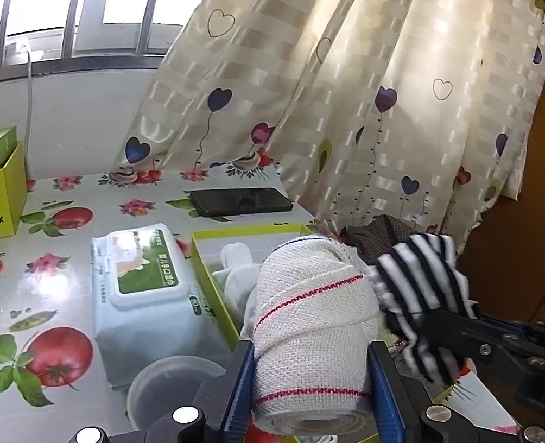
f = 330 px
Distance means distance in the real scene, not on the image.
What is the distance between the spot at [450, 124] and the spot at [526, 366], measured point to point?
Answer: About 73.9 cm, straight-line.
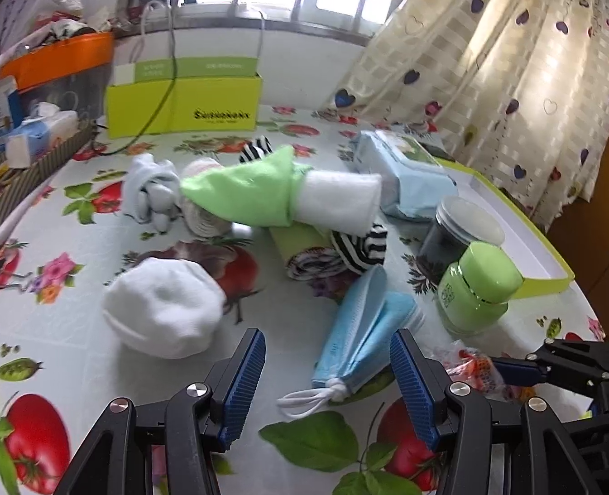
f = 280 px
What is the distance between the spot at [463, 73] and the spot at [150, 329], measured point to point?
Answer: About 77.8 cm, straight-line.
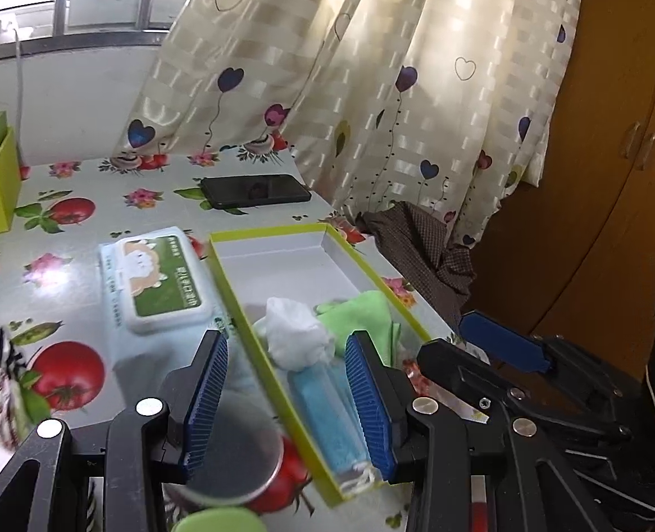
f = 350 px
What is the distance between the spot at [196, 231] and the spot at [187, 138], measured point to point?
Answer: About 22.0 cm, straight-line.
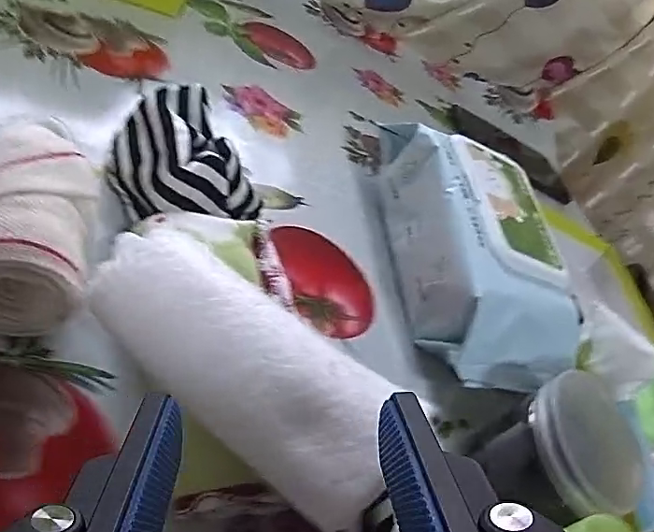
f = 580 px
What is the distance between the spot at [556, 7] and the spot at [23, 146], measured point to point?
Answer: About 56.8 cm, straight-line.
